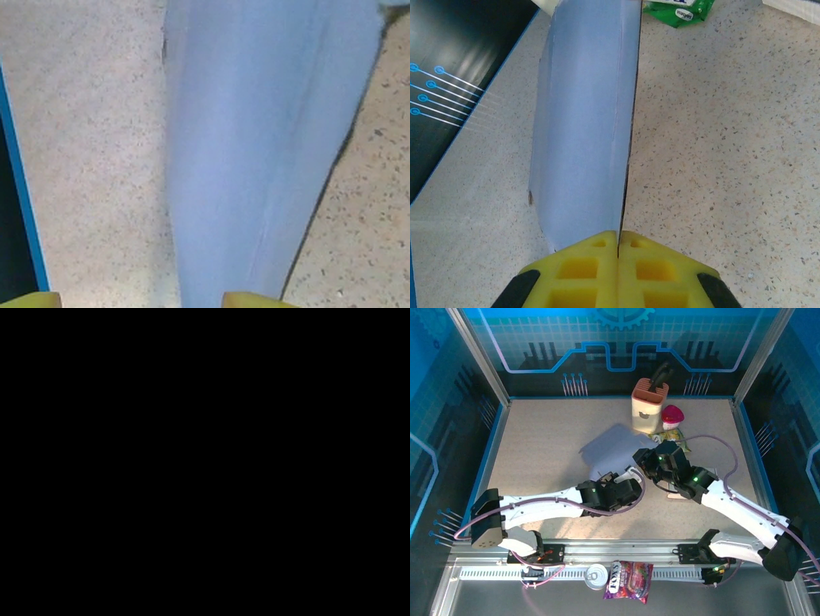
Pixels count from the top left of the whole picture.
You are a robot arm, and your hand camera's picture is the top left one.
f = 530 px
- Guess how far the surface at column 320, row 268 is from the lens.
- Roughly 34.8cm from the viewpoint.
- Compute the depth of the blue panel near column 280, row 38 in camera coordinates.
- Around 35.0cm.
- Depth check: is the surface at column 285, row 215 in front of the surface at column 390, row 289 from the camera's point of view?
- No
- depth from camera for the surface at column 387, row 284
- Looks like 31.3cm.
